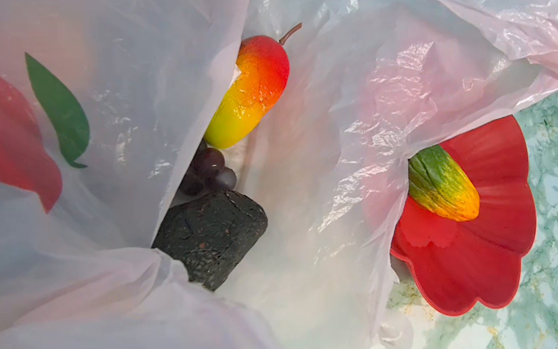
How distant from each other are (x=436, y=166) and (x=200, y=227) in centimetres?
21.6

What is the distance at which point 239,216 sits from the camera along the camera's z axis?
0.237 m

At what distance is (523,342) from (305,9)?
0.419 meters

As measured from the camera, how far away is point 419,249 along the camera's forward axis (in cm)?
35.3

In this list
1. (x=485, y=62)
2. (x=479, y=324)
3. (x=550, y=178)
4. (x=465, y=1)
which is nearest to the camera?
(x=465, y=1)

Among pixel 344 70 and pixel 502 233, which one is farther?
pixel 502 233

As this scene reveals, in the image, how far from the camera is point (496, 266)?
349mm

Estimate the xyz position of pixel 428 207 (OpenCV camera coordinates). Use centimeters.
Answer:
(14.9, 3.0, 35.4)

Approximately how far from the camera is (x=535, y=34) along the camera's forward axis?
0.202 meters

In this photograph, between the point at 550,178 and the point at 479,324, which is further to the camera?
the point at 550,178

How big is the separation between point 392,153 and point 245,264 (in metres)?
0.127

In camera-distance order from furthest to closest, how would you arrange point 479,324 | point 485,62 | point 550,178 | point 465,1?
1. point 550,178
2. point 479,324
3. point 485,62
4. point 465,1

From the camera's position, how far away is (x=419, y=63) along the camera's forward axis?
255mm

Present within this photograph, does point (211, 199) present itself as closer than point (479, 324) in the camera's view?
Yes

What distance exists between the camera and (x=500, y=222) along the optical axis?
38.0 centimetres

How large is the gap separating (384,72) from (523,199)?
0.815 feet

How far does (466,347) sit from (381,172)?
234 millimetres

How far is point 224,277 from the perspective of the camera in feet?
0.759

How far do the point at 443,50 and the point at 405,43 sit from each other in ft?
0.089

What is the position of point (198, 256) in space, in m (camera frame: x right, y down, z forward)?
(-0.040, 0.041, 0.215)

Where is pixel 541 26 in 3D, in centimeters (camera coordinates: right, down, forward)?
(15.2, -8.1, 19.7)

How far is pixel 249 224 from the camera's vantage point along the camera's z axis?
242mm

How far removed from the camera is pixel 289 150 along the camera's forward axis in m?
0.284
